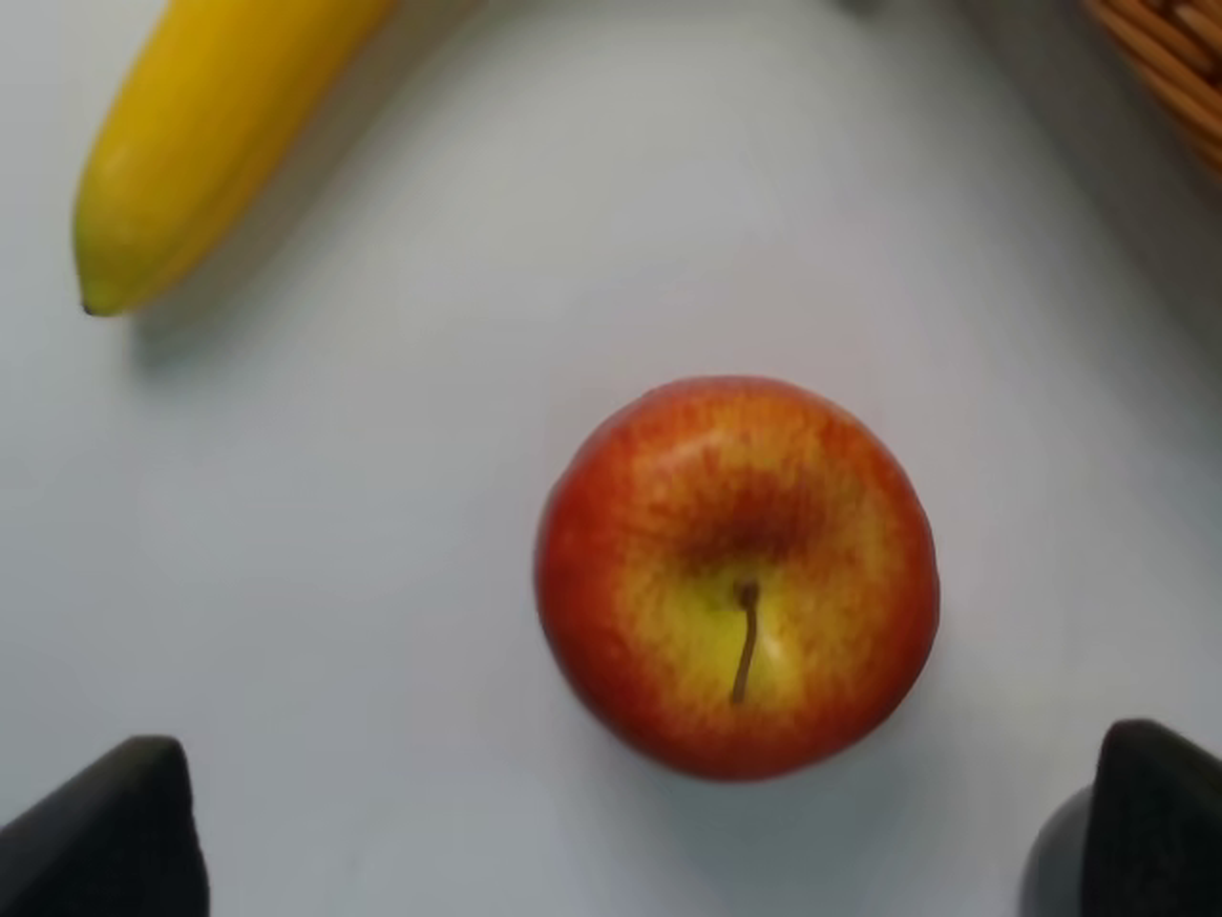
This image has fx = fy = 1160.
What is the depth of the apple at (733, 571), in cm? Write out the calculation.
Physical size ≈ 7.5 cm
Endpoints: (645, 394), (826, 757)
Size in pixels = sqrt((826 - 645)^2 + (757 - 394)^2) = 406 px
Distance from the camera = focal length * physical size / size in pixels = 1160 * 7.5 / 406 = 21.4 cm
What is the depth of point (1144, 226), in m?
0.27
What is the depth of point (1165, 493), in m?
0.27
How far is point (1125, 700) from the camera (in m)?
0.28
